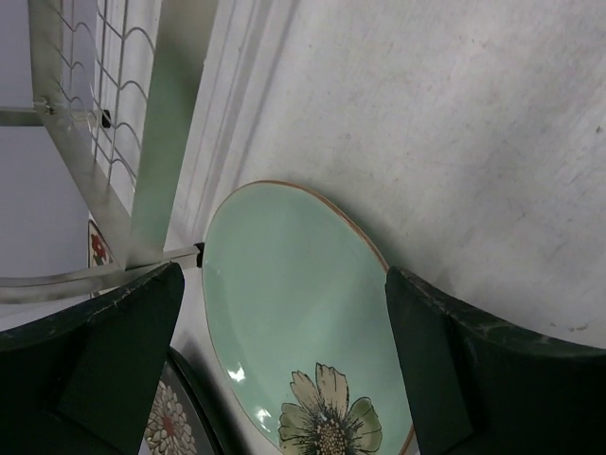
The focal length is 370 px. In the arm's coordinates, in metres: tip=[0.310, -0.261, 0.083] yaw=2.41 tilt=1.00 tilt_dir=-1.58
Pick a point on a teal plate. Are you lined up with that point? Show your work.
Teal plate: at (294, 275)
Going straight down, the gripper lands at: (364, 249)
Offset right in the picture ≈ -0.067 m
Offset up in the picture ≈ -0.033 m
Picture right, in the arm's axes = (cos(yaw), sin(yaw)) = (cos(2.41), sin(2.41)) = (-0.744, 0.668)
Picture up, in the arm's axes = (-sin(yaw), cos(yaw)) = (-0.668, -0.744)
Move = offset right · picture right + offset up · picture up = -0.067 · (-0.744, 0.668) + (-0.033) · (-0.668, -0.744) = (0.072, -0.020) m
New position = tip + move = (0.310, -0.261) + (0.072, -0.020) = (0.382, -0.281) m
Length of the move = √(0.072² + (-0.020)²) = 0.075 m
Lined up (within 0.02 m)? 0.075 ≥ 0.02, so no
